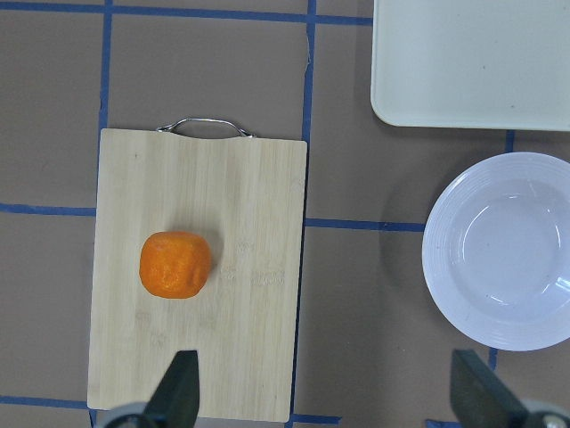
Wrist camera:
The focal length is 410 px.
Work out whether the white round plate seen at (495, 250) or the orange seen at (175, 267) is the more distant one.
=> That's the white round plate.
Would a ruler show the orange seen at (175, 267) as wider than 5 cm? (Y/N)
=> Y
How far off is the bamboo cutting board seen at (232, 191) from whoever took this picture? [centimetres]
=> Its depth is about 48.8 cm.
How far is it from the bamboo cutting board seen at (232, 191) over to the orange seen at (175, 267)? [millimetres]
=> They're about 117 mm apart.
